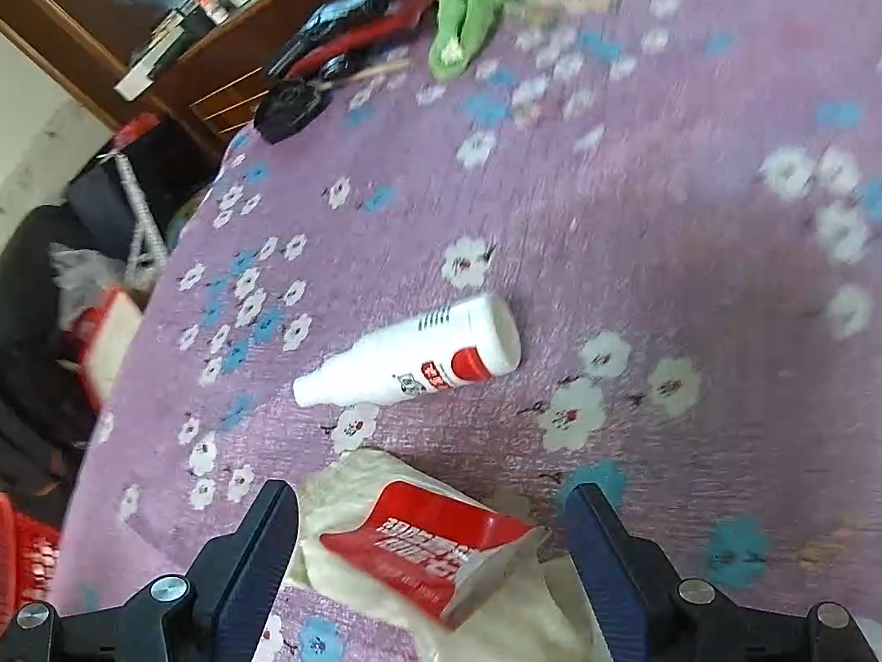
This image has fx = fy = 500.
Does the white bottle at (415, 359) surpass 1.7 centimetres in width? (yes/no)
yes

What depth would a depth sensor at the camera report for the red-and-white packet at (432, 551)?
13.1 centimetres

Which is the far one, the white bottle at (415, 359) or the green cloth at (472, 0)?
the green cloth

